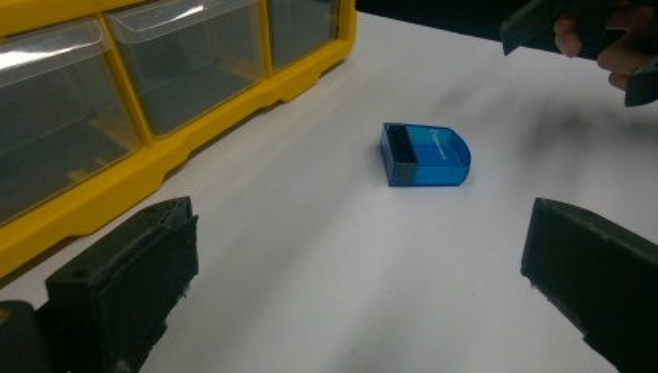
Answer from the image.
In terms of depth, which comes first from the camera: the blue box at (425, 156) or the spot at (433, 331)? spot at (433, 331)
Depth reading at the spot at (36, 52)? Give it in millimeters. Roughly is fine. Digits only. 147
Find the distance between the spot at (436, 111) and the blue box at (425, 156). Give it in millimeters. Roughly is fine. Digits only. 104
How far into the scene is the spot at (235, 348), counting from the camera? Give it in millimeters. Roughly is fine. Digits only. 156
